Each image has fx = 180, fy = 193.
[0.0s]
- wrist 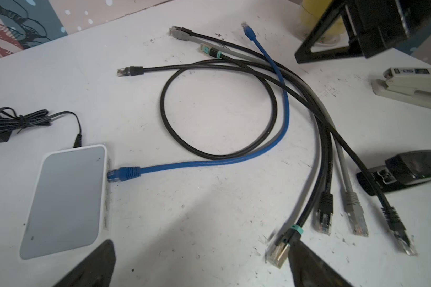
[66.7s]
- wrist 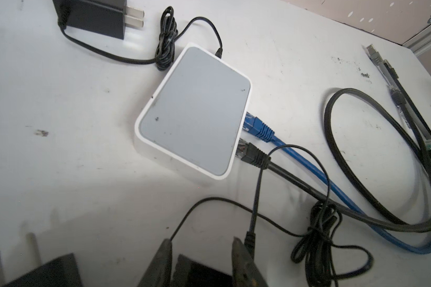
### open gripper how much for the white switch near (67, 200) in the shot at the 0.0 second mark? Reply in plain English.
The white switch near (67, 200) in the shot at the 0.0 second mark: about 71 millimetres.

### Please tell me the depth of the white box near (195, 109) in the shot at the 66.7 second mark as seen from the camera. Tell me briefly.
Approximately 131 millimetres.

